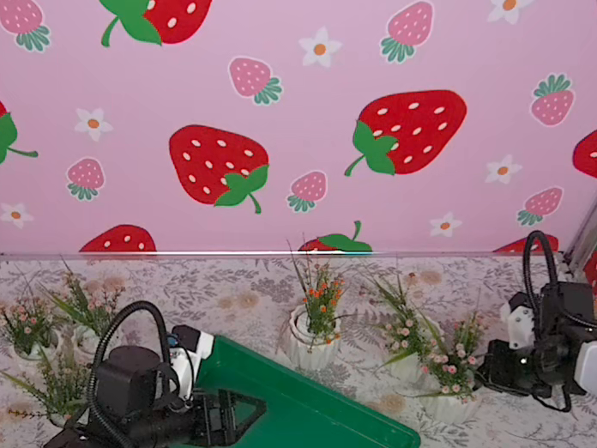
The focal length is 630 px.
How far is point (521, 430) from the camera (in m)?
0.998
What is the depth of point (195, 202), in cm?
117.6
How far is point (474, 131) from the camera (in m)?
1.071
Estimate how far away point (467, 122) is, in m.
1.052
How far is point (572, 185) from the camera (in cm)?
114.6
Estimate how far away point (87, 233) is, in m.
1.228
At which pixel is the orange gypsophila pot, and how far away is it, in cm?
(314, 328), 104.3 cm
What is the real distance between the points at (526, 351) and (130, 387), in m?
0.537
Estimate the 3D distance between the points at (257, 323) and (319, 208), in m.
0.254
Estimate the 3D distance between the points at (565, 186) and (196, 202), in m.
0.683
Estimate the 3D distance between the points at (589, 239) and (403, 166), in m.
0.424
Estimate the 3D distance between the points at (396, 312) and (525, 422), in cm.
26.7
